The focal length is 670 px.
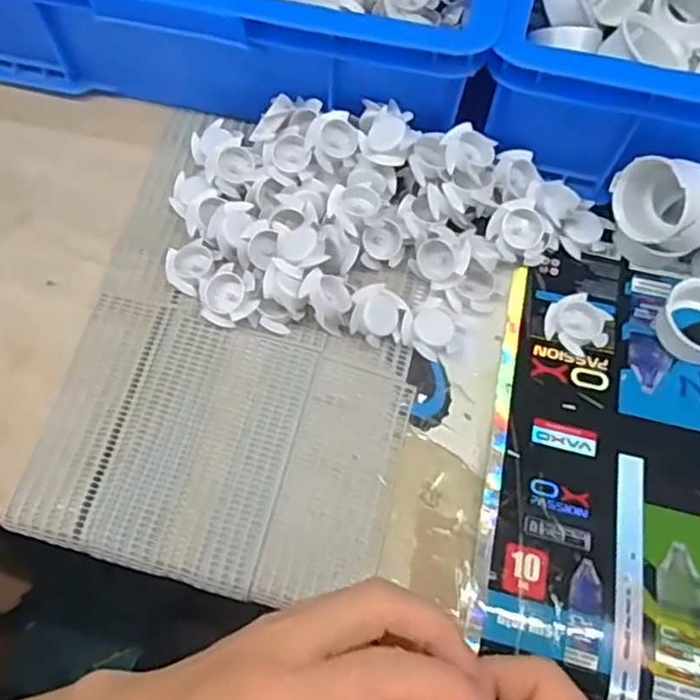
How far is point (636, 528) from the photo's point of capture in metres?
0.403

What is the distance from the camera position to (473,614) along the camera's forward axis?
1.244ft

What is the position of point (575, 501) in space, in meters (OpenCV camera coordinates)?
(0.131, 0.089, 0.409)

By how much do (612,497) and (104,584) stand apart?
54.8cm

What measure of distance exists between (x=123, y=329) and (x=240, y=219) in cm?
11.1

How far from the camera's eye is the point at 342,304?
0.440 meters

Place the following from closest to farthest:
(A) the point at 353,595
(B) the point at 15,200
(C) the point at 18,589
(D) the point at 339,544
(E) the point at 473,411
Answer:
1. (A) the point at 353,595
2. (D) the point at 339,544
3. (E) the point at 473,411
4. (B) the point at 15,200
5. (C) the point at 18,589

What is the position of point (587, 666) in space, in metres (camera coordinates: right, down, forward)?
(0.124, 0.166, 0.371)

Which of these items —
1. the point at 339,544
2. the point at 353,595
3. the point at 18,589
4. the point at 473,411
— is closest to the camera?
the point at 353,595

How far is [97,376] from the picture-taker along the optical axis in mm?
427

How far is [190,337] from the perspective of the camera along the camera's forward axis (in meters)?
0.439

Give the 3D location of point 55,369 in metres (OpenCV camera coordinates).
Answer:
(-0.196, 0.013, 0.428)

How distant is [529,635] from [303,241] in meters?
0.265

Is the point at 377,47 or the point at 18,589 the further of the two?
the point at 18,589

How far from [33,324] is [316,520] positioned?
0.773ft

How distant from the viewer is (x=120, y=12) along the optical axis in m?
0.417

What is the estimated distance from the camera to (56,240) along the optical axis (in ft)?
1.539

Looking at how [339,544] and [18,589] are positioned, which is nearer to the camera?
[339,544]

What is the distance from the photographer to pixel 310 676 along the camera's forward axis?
227 millimetres

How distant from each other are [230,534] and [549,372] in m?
0.227

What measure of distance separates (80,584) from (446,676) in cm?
59.5

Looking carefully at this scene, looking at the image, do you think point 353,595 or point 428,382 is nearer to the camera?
point 353,595

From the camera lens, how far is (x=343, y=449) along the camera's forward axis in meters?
0.415
